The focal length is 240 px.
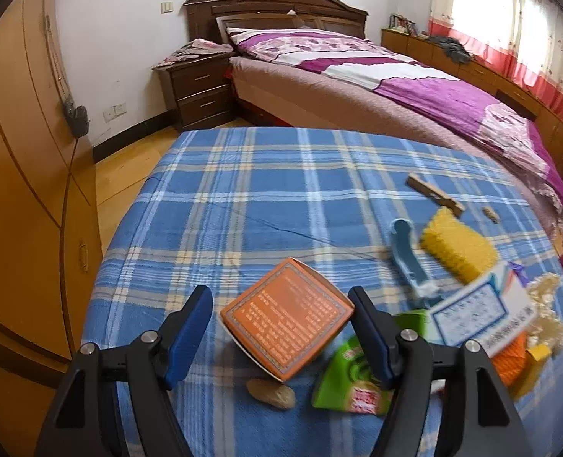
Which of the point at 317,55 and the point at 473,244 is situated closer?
the point at 473,244

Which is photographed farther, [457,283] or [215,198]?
[215,198]

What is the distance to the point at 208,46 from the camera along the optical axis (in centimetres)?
113.7

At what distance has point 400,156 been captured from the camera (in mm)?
270

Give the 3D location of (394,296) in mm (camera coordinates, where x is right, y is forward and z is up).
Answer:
(81, 151, -49)

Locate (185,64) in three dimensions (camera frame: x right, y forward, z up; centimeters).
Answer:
(-57.3, 106.1, 97.2)

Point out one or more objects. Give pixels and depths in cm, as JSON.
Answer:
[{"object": "green wrapper", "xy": [346, 380], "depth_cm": 10.9}, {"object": "orange printed box", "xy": [287, 319], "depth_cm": 9.9}, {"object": "peanut", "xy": [270, 394], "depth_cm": 10.5}, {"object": "blue plaid cloth", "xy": [247, 189], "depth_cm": 22.1}]

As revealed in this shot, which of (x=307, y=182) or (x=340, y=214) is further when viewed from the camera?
(x=307, y=182)

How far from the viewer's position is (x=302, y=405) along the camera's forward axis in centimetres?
10.6

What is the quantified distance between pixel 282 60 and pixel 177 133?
34.70 inches

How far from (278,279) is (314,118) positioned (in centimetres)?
102.2

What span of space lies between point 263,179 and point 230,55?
1.493m

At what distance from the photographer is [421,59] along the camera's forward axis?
2.003 metres

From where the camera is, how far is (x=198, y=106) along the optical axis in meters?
1.298

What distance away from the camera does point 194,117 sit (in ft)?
4.365

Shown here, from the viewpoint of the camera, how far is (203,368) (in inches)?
4.69

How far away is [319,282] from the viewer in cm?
10.9

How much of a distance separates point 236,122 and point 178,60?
0.615 metres
